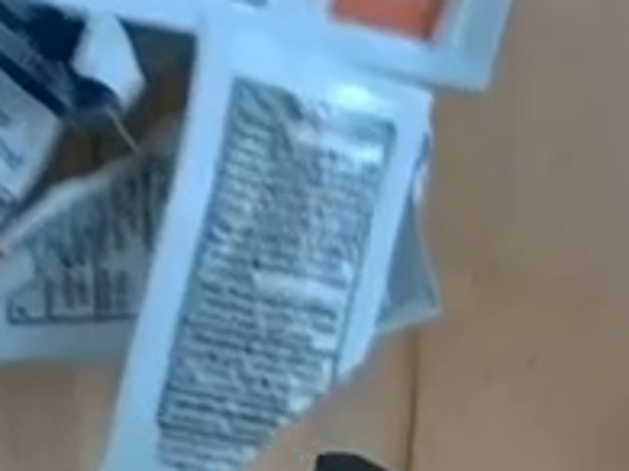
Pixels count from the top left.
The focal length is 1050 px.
- camera depth of the point at (269, 150) (cm): 13
- range to the point at (20, 37) (cm): 12
- range to the point at (311, 101) (cm): 13
- the point at (349, 169) camera depth (cm): 13
- viewer distance to the point at (372, 446) (cm): 15
- the point at (398, 50) range from camera (cm): 13
- distance from camera to the point at (246, 182) (cm): 13
